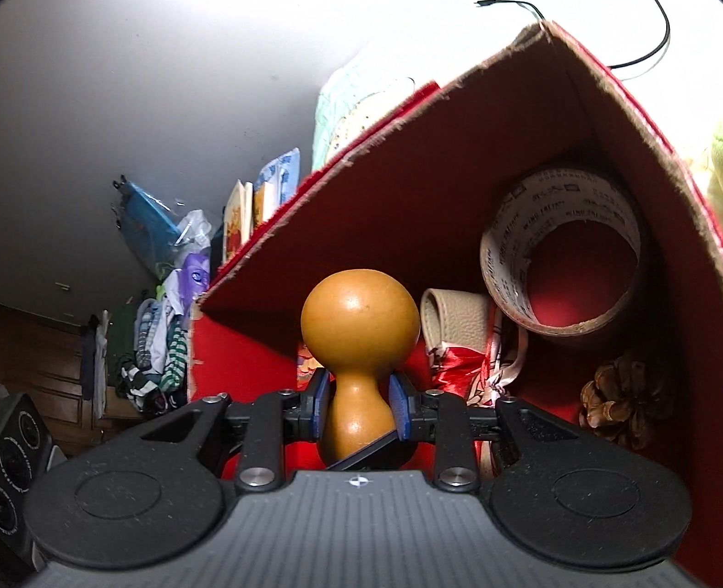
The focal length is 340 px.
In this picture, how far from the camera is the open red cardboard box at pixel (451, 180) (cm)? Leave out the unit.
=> 15.1
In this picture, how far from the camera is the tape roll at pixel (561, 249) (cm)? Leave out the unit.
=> 17.9
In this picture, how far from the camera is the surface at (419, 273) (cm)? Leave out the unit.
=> 22.8
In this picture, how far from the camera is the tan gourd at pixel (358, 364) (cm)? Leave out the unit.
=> 13.1
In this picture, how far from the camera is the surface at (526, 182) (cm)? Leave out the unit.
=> 14.8
